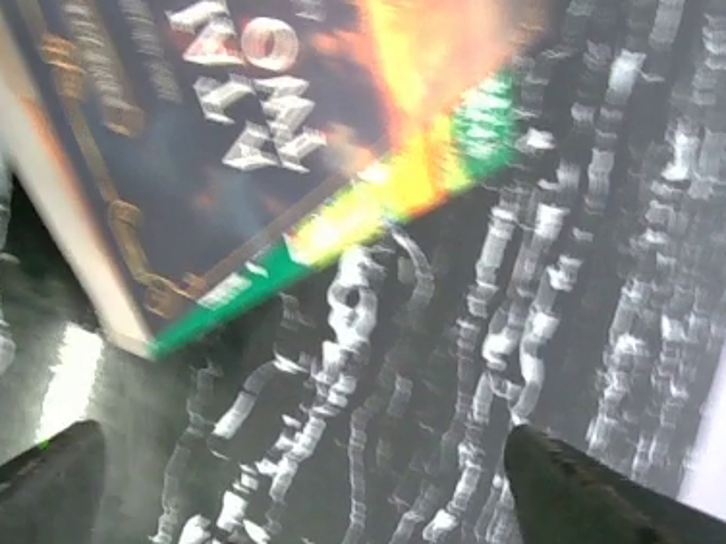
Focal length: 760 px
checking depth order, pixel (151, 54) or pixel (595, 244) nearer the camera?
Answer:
pixel (151, 54)
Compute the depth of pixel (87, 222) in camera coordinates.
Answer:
17.5cm
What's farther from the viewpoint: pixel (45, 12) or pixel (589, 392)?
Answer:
pixel (589, 392)
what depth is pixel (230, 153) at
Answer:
20.4cm
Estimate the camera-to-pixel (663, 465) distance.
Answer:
68.4cm
